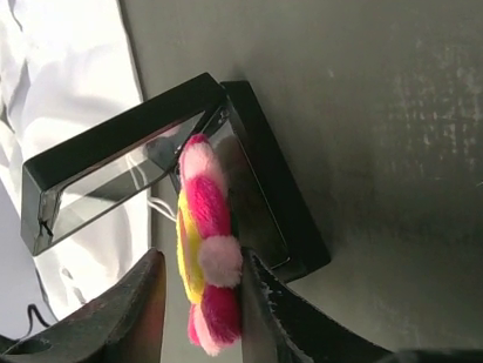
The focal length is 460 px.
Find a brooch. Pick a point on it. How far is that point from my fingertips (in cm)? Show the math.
Where the fingertips would meet: at (201, 256), depth ≈ 14.9 cm
Brooch: at (208, 243), depth ≈ 12.7 cm
Ahead = object depth - fingertip depth = 12.7 - 14.9 = -2.2 cm
Right of the fingertips ≈ 0.2 cm
Down from the fingertips ≈ -0.7 cm
Distance = √(ahead² + right² + down²) = √((-2.2)² + 0.2² + (-0.7)²) = 2.3 cm
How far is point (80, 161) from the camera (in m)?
0.125
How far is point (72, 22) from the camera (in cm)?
29.5
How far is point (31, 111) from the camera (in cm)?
32.2
